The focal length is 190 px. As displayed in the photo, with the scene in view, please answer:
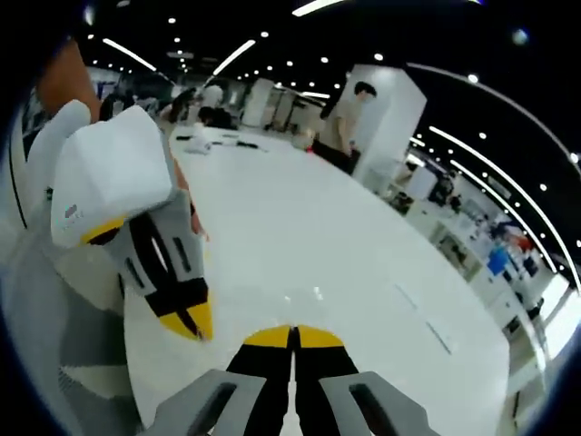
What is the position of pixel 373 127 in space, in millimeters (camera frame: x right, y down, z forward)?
(1050, -1315, 2016)

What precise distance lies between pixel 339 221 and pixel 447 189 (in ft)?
10.902

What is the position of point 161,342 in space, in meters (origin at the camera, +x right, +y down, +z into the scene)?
(-0.168, 0.145, 0.176)

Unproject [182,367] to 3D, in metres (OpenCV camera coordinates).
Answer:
(-0.132, 0.167, 0.164)

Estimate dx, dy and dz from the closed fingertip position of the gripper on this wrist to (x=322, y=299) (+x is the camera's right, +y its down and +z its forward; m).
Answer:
(0.048, 0.071, 0.212)

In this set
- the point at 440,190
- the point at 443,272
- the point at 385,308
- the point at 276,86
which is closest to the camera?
the point at 385,308

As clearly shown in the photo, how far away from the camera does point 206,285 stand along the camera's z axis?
138mm

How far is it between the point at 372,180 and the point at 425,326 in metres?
2.442

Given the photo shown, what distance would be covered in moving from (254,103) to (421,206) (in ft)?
15.214

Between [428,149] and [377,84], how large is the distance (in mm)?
3124

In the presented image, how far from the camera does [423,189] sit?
6.028 feet

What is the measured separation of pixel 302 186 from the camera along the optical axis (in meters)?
0.795

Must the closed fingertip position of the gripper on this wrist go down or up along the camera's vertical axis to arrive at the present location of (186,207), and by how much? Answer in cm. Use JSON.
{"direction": "up", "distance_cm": 7.1}

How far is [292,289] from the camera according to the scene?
33.7 cm

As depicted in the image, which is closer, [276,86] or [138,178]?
[138,178]

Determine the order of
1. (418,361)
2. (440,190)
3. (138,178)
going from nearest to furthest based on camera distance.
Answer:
(138,178) < (418,361) < (440,190)

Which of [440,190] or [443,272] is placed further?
[440,190]

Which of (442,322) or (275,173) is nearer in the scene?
(442,322)

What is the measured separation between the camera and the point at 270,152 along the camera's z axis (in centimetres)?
115.6

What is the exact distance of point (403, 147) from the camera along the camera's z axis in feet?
7.558

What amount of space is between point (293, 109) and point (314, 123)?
0.773m

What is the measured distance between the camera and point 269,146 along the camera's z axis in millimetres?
1293

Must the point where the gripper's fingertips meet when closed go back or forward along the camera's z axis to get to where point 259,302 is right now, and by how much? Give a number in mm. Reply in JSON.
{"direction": "forward", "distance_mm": 164}

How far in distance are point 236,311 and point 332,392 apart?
24.9 cm

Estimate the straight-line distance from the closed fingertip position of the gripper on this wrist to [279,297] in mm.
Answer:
196

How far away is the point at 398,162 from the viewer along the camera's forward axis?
6.871 feet

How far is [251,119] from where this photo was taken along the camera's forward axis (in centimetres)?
442.3
